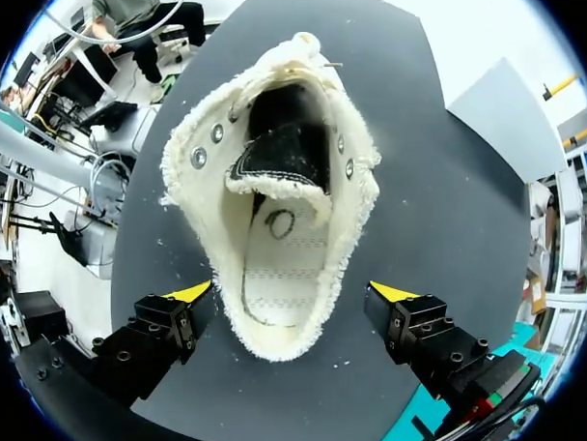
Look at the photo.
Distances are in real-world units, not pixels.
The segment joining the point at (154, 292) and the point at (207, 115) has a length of 0.170 m.
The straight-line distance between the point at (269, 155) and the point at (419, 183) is 0.169 m.
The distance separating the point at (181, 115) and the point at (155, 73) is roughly 1.287 m.
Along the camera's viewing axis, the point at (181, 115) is 0.177 m out.
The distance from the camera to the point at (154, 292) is 0.156 m.
